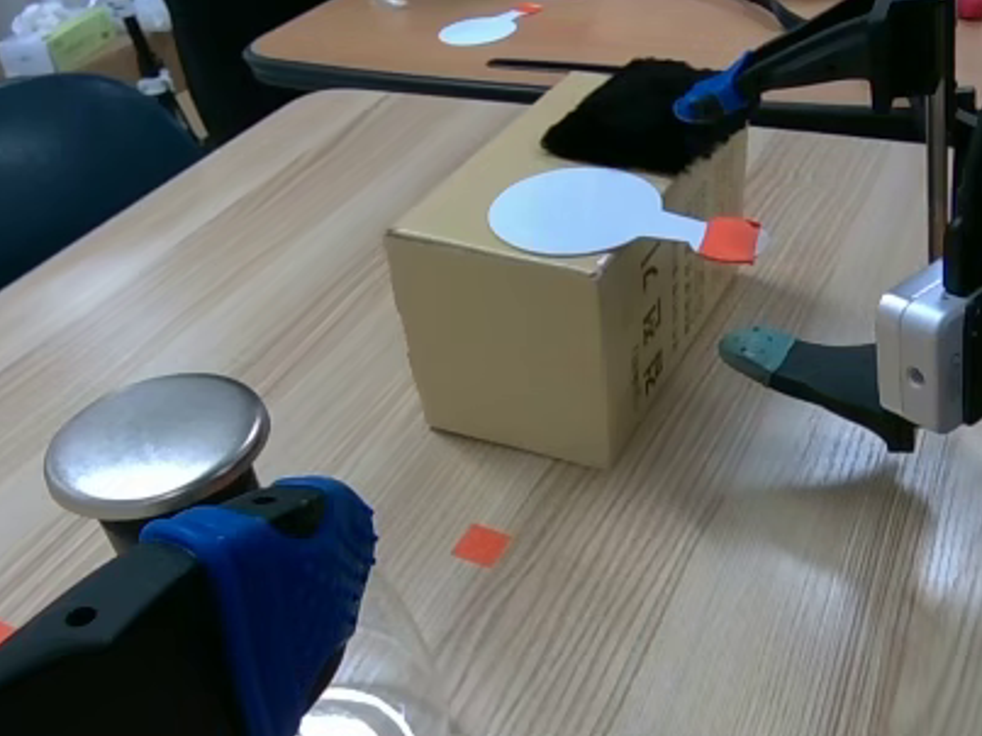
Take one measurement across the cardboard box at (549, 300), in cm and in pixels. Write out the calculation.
Physical size ≈ 13.1 cm
Edges: (456, 171), (637, 422)
Size in pixels = √((637 - 456)² + (422 - 171)²) = 309 px
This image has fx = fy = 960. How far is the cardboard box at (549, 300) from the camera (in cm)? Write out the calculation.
Distance from the camera = focal length · physical size / size in pixels = 960 · 13.1 / 309 = 40.7 cm
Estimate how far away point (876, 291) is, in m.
0.497
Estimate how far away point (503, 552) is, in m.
0.387
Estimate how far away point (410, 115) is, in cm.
70.4
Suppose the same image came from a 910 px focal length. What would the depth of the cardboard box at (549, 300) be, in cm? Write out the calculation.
Distance from the camera = focal length · physical size / size in pixels = 910 · 13.1 / 309 = 38.6 cm
